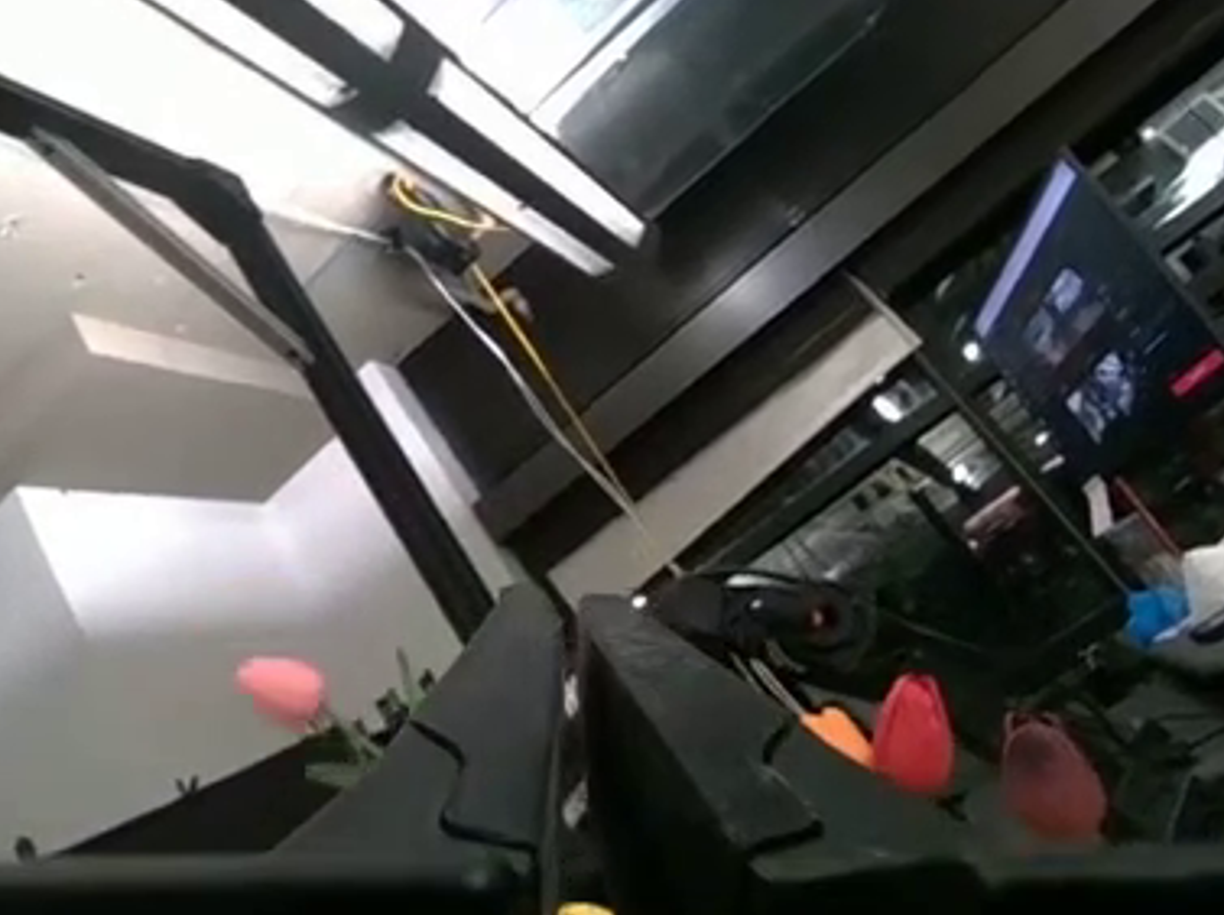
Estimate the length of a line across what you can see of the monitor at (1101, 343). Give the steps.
Physical size ≈ 30.7 cm
Edges: (1021, 237), (1170, 433)
Apparent size = √((1170 - 1021)² + (433 - 237)²) = 246 px
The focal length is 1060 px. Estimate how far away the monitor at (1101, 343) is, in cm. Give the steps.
Distance = focal length × physical size / apparent size = 1060 × 30.7 / 246 = 132.3 cm
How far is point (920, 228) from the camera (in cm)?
338.5
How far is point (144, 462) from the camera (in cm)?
369.1
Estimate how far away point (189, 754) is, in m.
3.086
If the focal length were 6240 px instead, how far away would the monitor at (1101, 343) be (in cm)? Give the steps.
Distance = focal length × physical size / apparent size = 6240 × 30.7 / 246 = 778.7 cm
